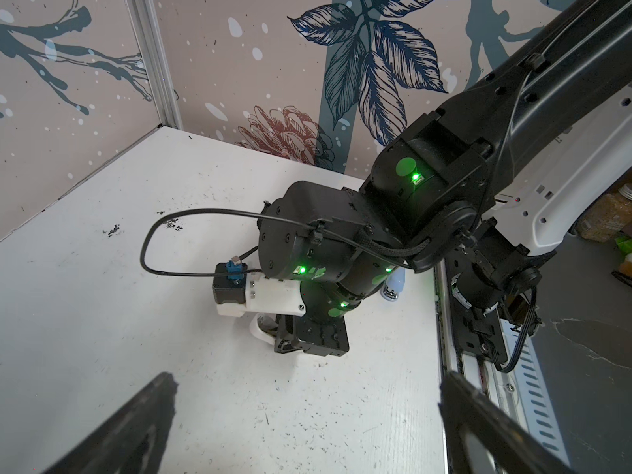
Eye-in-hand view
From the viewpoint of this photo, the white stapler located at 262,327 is 34 centimetres away.
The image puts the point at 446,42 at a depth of 48 centimetres.
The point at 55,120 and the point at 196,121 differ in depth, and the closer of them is the point at 55,120.
